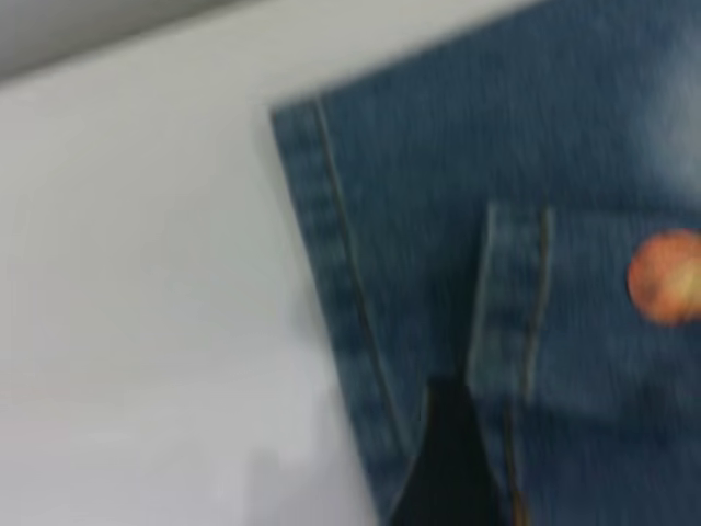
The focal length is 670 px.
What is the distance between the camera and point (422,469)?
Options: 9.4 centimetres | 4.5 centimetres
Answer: 9.4 centimetres
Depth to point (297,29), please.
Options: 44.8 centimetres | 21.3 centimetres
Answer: 21.3 centimetres
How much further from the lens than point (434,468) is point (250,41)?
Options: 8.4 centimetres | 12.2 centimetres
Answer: 12.2 centimetres
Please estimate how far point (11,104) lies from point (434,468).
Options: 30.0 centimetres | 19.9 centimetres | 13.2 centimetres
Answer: 19.9 centimetres
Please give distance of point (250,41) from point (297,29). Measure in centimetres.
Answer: 1.6 centimetres
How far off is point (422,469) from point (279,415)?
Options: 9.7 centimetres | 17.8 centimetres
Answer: 9.7 centimetres
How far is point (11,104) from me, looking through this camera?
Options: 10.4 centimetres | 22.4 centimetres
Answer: 22.4 centimetres
